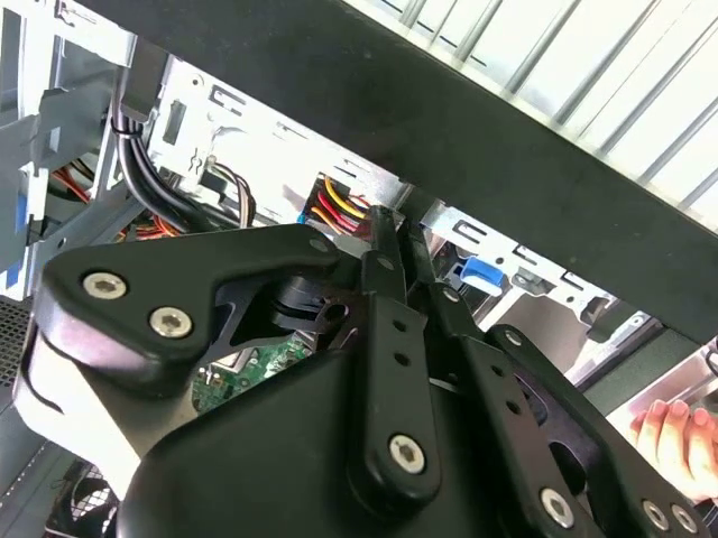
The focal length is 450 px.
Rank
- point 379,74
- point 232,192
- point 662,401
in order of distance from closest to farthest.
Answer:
point 379,74, point 232,192, point 662,401

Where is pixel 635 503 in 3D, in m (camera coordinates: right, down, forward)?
(0.049, 0.042, 0.078)

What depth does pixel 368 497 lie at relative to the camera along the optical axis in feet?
0.20

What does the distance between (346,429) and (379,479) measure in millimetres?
13

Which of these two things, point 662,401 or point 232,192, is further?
point 662,401

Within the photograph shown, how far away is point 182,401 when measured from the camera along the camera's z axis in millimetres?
72

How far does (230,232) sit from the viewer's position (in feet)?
0.33

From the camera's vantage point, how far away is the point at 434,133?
0.437 feet

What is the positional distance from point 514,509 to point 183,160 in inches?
10.15

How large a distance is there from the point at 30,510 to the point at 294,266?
39.0 centimetres

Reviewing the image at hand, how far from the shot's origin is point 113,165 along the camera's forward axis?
223 mm

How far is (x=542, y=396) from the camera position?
0.11 meters

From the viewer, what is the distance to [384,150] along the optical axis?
137 mm

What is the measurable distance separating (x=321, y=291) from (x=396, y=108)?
60mm

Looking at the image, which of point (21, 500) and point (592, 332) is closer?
point (592, 332)

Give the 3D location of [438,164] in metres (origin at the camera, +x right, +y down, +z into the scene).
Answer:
(0.025, -0.032, 0.138)

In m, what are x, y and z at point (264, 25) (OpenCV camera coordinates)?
(-0.026, -0.066, 0.121)

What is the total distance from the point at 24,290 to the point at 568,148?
0.741 feet

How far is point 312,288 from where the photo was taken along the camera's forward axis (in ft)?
0.36

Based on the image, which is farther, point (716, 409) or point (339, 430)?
point (716, 409)

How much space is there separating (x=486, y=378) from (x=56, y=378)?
0.253ft

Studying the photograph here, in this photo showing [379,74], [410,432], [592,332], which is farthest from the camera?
[592,332]

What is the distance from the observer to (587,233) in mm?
147
